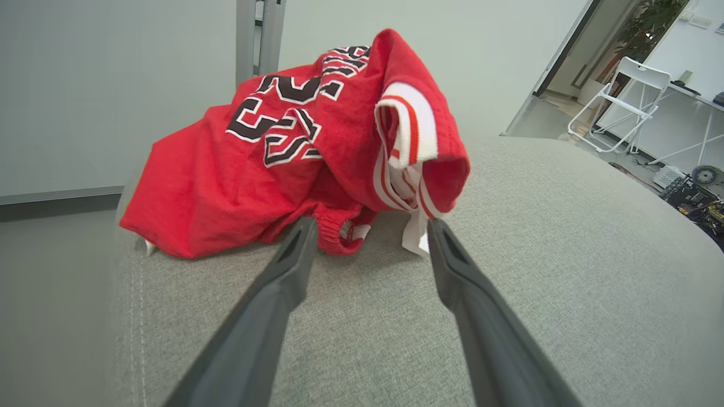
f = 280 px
Query: Give the depth of the white folding chair at (627,107) relative to the camera. (in centimeters)
Result: 237.5 centimeters.
Query: dist the red jersey at (271,147) to pixel (228,76), in centimeters?
Result: 45.3 centimeters.
Query: distance camera pixel (644,261)
(in centimeters)
Result: 36.4 centimeters.
Query: Quick one: the red jersey at (271,147) nearer the lens than pixel (444,68)? Yes or no?
Result: Yes.
